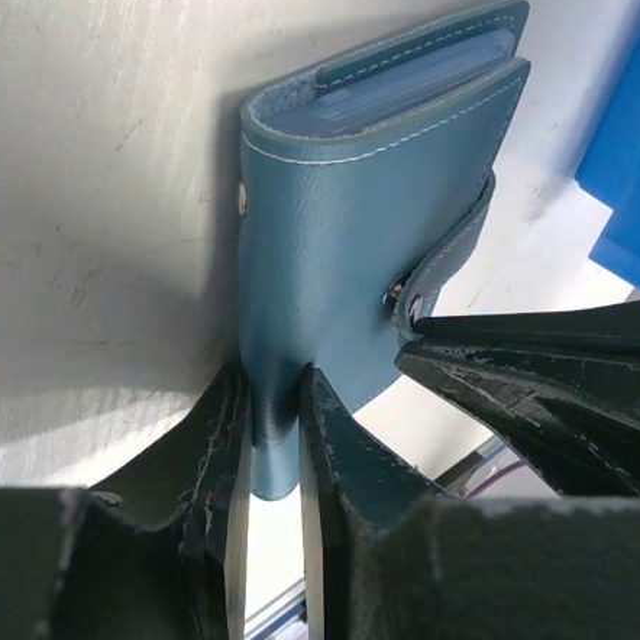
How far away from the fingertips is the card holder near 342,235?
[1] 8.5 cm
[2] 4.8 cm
2

